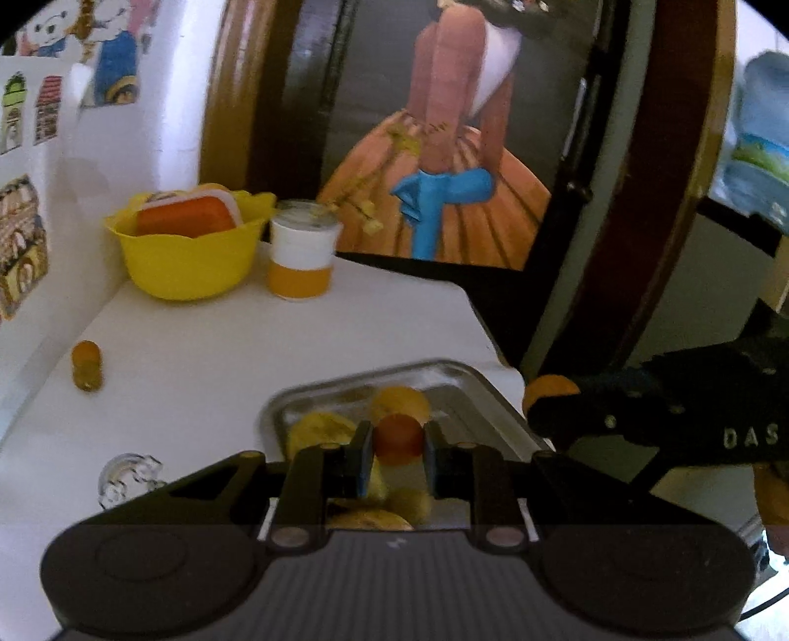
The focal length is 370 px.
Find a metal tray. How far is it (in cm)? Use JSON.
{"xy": [469, 410], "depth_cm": 32.1}
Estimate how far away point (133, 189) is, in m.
0.36
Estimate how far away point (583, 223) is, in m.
0.93
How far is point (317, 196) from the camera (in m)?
0.72
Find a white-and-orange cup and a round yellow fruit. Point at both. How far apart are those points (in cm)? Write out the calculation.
White-and-orange cup: pixel (305, 232), depth: about 37.5 cm
Round yellow fruit: pixel (409, 401), depth: about 26.2 cm
Difference in the image plane: about 19.5 cm
Depth difference = 37.5 - 26.2 = 11.3 cm
Distance = sqrt(difference in the image plane^2 + depth difference^2) = sqrt(19.5^2 + 11.3^2) = 22.5 cm
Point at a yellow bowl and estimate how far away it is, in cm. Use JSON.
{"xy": [173, 267], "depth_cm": 31.5}
